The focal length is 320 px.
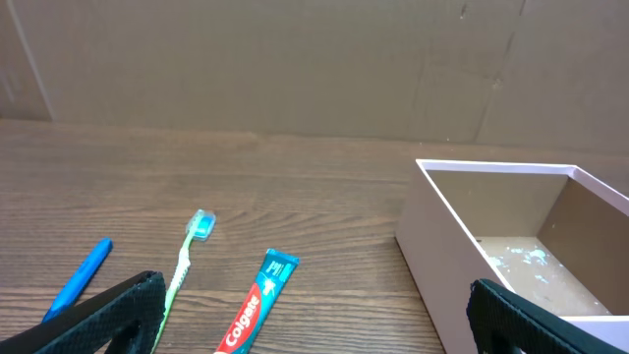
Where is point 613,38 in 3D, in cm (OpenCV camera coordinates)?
(51.5, -24.1, 54.8)

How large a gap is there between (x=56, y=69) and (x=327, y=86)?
0.465 meters

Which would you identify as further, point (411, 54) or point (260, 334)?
point (411, 54)

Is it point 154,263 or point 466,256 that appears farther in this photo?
point 154,263

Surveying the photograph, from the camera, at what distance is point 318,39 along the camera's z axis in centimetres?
52.9

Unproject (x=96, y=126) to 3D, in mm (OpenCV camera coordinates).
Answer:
(-401, -95, 580)

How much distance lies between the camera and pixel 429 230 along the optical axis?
0.282 metres

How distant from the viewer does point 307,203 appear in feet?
1.393

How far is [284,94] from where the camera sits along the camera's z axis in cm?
57.7

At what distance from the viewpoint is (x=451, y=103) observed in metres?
0.599

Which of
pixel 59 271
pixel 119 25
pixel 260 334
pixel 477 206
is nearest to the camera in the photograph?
pixel 260 334

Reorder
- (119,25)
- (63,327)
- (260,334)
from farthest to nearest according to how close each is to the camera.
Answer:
(119,25)
(260,334)
(63,327)

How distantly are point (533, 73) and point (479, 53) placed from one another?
116mm

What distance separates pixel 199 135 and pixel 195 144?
39mm

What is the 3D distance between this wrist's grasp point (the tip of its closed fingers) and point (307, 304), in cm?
20.9

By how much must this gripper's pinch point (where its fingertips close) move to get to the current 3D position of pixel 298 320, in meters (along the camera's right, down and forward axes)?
(-0.014, 0.088, 0.178)

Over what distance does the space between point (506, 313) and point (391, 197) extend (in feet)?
1.247

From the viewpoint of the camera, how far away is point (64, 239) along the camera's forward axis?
0.331m

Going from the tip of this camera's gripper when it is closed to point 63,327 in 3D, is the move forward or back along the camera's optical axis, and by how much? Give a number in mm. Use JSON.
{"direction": "back", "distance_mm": 35}

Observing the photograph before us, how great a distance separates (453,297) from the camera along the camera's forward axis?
0.800ft

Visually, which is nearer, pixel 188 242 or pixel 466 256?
pixel 466 256

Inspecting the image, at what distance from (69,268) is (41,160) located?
26.1cm

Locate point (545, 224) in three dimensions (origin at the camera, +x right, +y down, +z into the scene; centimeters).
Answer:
(27.7, 5.6, 38.0)

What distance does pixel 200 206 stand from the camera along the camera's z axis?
1.306ft

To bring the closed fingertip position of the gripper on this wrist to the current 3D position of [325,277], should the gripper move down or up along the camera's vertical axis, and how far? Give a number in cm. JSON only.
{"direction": "down", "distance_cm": 6.5}

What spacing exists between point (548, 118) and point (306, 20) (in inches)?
19.95

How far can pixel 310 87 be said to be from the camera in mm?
571
